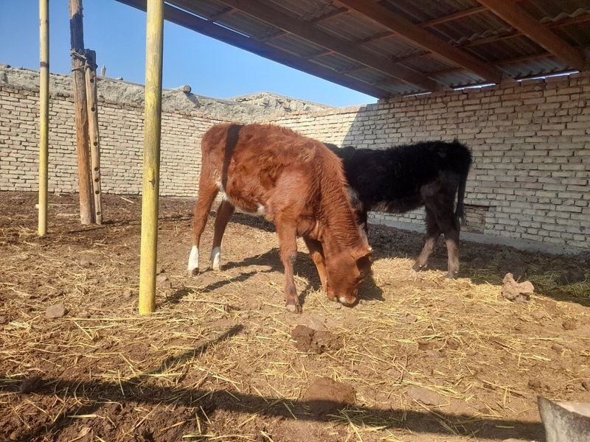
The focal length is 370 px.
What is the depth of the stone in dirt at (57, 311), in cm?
351.6
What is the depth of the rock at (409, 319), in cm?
428.9
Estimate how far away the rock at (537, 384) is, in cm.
308.8
